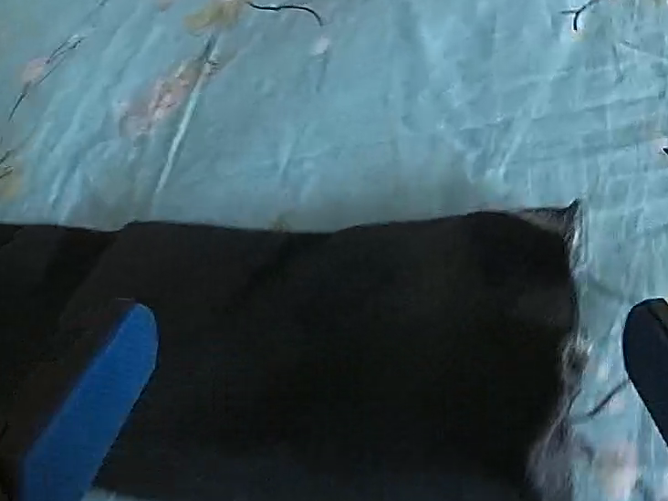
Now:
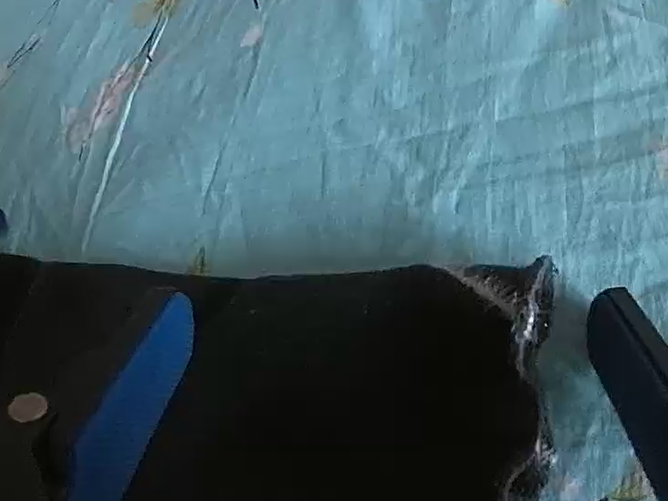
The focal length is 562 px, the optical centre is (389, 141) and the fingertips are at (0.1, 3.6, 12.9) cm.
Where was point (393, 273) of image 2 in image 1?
[459, 218]
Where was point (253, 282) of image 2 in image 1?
[333, 234]
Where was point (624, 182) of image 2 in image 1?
[629, 159]
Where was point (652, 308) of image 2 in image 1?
[652, 245]
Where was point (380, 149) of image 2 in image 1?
[441, 135]
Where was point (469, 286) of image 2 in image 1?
[525, 219]
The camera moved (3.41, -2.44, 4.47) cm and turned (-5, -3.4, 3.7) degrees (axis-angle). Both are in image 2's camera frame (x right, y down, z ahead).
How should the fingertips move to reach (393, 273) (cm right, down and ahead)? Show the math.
Match in image 1: (459, 218)
Lens distortion: small
Without the rotation = (459, 218) rotated by (5, 3.4, -3.7) degrees = (496, 163)
Disparity in y = 163 - 273 = -110 px
Pixels from centre = 163 - 141 = 22 px
Depth = (focal length × move down - pixels from centre × move ahead) / disparity = (562 × (-2.44) - 22 × 4.47) / (-110) = (-1371.28 - 98.34) / (-110) = -1469.62 / (-110) = 13.4 cm
Right of the camera = (x - centre x) × depth / focal length = (393 - 389) × 13.4 / 562 = 0.1 cm
Down from the camera = (y - centre y) × depth / focal length = (273 - 141) × 13.4 / 562 = 3.1 cm
From the fingertips = (right, down, depth) - fingertips = (0.1, 3.1, 13.4) - (0.1, 3.6, 12.9) = (0.0, -0.5, 0.5) cm
Between the fingers? maybe
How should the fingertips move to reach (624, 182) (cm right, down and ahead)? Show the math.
Match in image 1: (629, 159)
Lens distortion: significant, but it mostly cancels in the depth
Without the rotation = (629, 159) rotated by (5, 3.4, -3.7) degrees = (669, 93)
Disparity in y = 93 - 182 = -89 px
Pixels from centre = 93 - 141 = -48 px
Depth = (focal length × move down - pixels from centre × move ahead) / disparity = (562 × (-2.44) - (-48) × 4.47) / (-89) = (-1371.28 - (-214.56)) / (-89) = -1156.72 / (-89) = 13.0 cm
Right of the camera ≈ 5.8 cm
Down from the camera ≈ 1.0 cm
From the fingertips = (right, down, depth) - fingertips = (5.8, 1.0, 13.0) - (0.1, 3.6, 12.9) = (5.7, -2.6, 0.1) cm
Between the fingers? no
